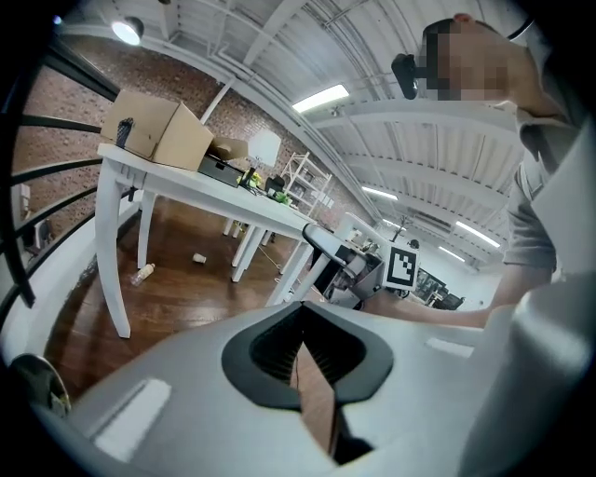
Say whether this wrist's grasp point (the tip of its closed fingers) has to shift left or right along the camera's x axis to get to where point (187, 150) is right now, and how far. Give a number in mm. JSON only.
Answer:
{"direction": "left", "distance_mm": 309}

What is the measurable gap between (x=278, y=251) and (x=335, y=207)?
3427mm

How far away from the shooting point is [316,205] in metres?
4.465

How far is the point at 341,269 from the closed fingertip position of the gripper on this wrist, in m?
0.126

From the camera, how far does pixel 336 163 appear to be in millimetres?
4083

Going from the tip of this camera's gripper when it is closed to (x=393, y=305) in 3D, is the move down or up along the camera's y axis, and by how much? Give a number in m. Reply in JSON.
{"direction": "down", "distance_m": 0.058}

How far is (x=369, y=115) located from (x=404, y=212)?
13.283 feet

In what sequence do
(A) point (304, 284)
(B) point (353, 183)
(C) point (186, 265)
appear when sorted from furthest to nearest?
(B) point (353, 183) → (C) point (186, 265) → (A) point (304, 284)

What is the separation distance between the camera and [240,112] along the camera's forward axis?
89.17 inches

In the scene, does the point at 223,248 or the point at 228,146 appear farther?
the point at 223,248

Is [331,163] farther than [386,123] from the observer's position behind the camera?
Yes

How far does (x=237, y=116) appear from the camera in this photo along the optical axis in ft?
7.514

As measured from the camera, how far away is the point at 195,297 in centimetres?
76.3

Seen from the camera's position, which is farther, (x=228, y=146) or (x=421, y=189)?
(x=421, y=189)

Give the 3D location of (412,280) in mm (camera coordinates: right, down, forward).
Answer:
(171, 71, 173)

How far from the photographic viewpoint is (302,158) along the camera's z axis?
3.154 meters

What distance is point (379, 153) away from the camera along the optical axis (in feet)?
9.589

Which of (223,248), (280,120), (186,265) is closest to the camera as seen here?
(186,265)

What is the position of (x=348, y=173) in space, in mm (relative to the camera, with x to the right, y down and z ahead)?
(1652, -1986, 4280)

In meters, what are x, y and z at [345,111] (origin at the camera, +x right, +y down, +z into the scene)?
(0.857, -2.261, 2.035)

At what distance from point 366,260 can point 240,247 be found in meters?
1.270

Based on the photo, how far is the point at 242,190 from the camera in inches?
22.77

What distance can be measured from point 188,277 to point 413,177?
4031 mm

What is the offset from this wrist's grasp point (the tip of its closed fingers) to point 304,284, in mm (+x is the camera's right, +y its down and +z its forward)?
(4, 36, 131)

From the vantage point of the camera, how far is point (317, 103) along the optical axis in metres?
1.706

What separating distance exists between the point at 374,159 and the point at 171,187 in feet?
13.530

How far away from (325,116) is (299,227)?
310.1 centimetres
